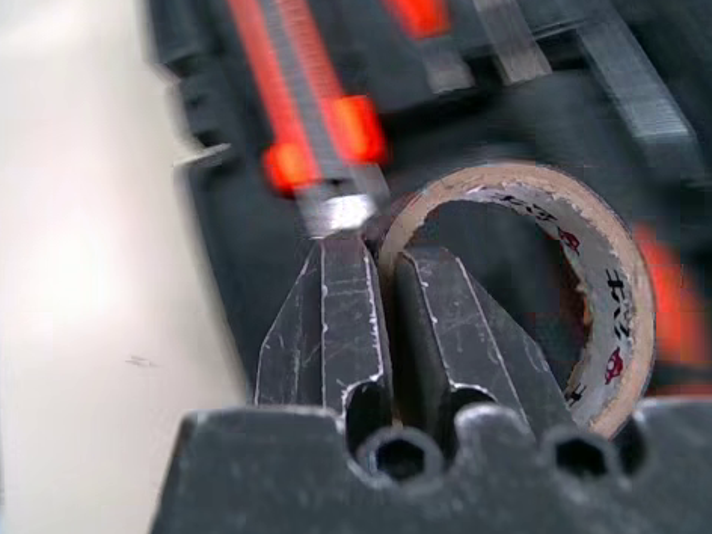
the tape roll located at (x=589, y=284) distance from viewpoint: 113 millimeters.
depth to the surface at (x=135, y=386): 175 millimeters.
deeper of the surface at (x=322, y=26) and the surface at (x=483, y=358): The surface at (x=322, y=26).
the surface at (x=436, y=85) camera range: 164 millimeters.
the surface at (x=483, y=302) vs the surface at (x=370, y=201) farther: The surface at (x=370, y=201).
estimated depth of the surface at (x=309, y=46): 167 millimeters.
